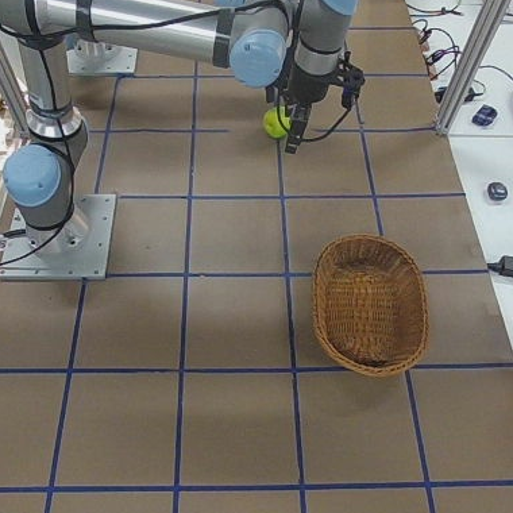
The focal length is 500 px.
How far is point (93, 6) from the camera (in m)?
0.691
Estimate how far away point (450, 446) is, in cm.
98.0
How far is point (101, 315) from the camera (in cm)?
113.2
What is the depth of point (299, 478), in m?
0.952
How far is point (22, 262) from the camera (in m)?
1.183
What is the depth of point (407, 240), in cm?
122.5
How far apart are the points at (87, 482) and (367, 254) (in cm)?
78.3
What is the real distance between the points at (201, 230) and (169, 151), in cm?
28.9
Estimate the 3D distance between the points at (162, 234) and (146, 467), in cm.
56.1
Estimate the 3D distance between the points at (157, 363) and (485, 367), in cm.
70.0
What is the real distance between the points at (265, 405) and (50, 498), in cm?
44.7
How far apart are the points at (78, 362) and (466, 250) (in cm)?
94.6
